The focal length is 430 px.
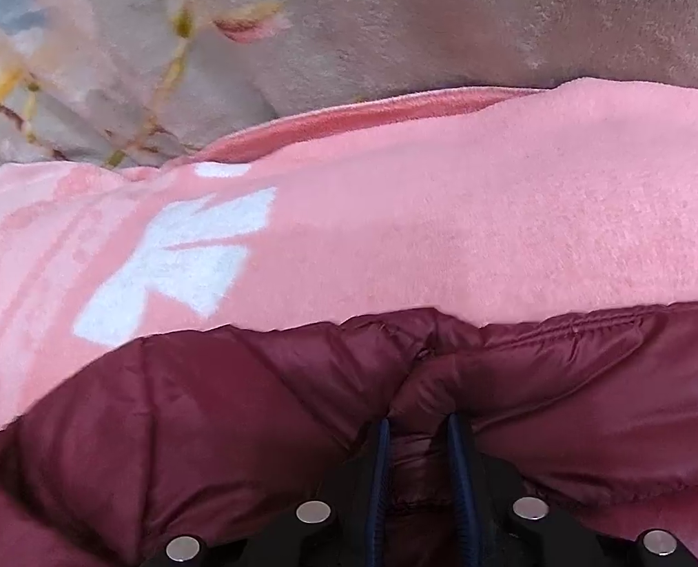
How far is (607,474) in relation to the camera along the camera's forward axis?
7.8 centimetres

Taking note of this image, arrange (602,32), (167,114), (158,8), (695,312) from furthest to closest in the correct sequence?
1. (167,114)
2. (158,8)
3. (602,32)
4. (695,312)

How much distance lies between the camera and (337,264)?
15.9cm

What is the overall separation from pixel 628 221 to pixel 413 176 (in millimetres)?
91

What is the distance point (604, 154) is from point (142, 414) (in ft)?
0.627

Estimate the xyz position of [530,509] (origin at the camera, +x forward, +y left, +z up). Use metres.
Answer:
(0.067, -0.033, -0.043)

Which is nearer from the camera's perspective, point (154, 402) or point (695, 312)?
point (695, 312)

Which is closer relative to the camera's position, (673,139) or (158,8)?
(673,139)

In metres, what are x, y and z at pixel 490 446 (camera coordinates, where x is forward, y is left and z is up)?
(0.097, -0.035, -0.040)

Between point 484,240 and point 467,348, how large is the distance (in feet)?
0.156

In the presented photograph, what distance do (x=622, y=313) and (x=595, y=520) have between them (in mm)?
55

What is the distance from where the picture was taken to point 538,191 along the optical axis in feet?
0.477

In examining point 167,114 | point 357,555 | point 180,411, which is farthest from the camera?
point 167,114

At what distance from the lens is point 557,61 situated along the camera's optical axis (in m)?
0.181

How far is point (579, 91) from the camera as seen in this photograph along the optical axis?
17.9cm

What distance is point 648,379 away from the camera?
0.085 m

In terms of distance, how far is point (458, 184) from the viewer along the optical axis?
165 millimetres

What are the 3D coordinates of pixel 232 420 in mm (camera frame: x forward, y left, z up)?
(111, 33, -37)

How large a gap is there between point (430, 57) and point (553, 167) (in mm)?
94

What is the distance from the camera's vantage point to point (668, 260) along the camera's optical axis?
10.9 cm

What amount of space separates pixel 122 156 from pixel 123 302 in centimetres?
18.5

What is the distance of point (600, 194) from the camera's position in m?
0.133

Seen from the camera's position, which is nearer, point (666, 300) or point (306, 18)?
point (666, 300)
